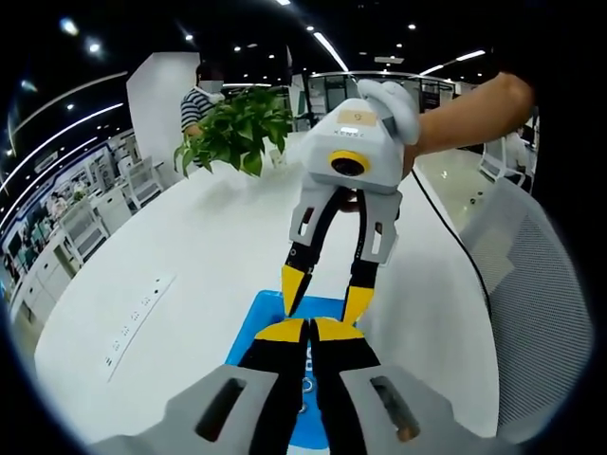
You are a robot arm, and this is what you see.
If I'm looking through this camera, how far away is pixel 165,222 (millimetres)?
554 millimetres.

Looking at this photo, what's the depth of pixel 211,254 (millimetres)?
That's 391 millimetres.

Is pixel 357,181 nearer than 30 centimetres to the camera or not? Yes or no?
Yes.

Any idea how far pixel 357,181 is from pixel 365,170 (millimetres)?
roughly 27 millimetres

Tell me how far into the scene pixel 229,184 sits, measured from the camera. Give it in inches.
Maybe 28.9 inches.

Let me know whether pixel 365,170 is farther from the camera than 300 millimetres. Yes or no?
No.

